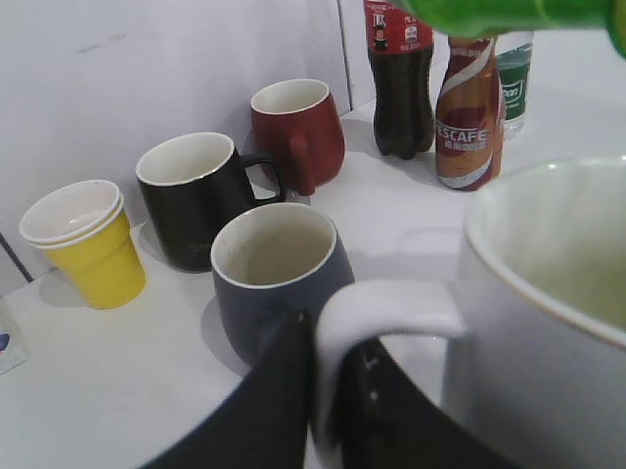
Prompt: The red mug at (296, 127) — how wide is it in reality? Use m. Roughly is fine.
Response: 0.08 meters

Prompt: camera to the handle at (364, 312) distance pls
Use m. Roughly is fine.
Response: 0.09 meters

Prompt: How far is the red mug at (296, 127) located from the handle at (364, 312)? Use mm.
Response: 361 millimeters

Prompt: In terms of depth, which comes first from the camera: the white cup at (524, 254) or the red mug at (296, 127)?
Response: the white cup

